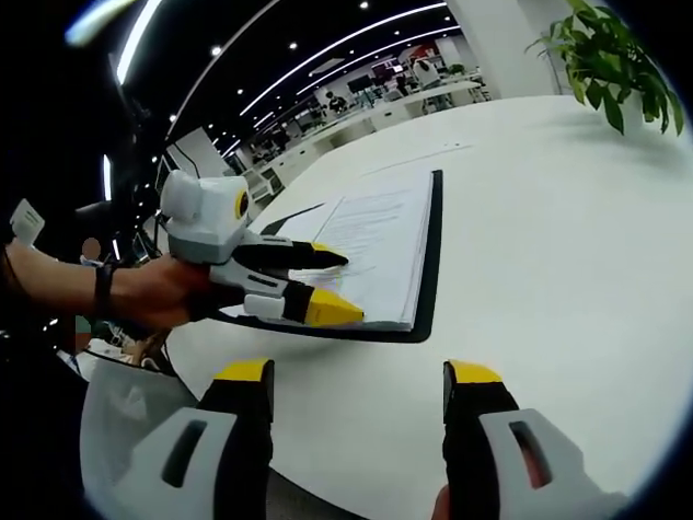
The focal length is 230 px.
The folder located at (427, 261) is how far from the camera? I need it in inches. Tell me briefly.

From the lens, the folder located at (427, 261) is about 9.0 in away.

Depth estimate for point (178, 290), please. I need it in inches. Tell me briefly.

The estimated depth of point (178, 290) from the camera is 6.6 in.

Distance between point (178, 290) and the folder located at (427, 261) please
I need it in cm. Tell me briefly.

Straight-line distance, point (178, 290) to the folder located at (427, 261): 24.4 cm.

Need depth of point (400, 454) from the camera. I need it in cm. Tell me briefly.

Looking through the camera, point (400, 454) is about 10.9 cm away.

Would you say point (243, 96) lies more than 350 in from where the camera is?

no

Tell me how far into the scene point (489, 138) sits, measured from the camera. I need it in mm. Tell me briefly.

Point (489, 138) appears at a camera distance of 389 mm.

